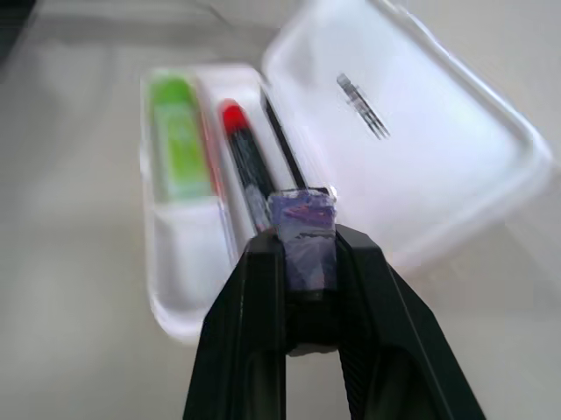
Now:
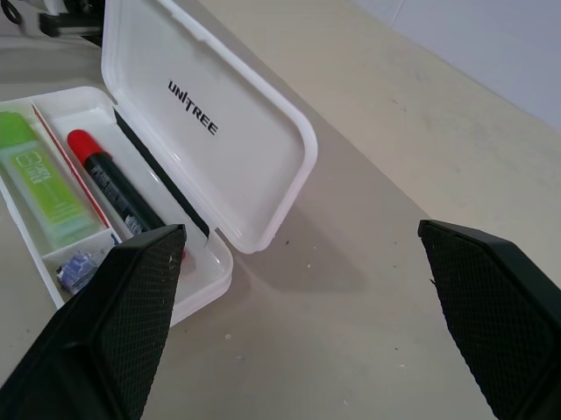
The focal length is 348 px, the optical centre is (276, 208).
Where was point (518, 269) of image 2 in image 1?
on the gripper
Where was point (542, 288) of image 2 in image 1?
on the gripper
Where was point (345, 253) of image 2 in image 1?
[496, 272]
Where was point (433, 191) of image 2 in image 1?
out of view
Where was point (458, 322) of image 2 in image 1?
on the gripper
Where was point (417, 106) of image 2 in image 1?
out of view
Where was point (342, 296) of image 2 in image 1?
[485, 329]
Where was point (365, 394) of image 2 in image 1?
out of view
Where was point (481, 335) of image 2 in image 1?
on the gripper
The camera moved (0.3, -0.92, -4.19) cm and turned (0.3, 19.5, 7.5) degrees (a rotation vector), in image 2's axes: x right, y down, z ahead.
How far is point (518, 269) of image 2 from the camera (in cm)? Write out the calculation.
Same point in image 1: it moves with the camera, so can't triangulate
Estimated depth ≈ 6.7 cm
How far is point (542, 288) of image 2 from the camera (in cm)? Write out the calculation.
Same point in image 1: it moves with the camera, so can't triangulate
Estimated depth ≈ 6.3 cm
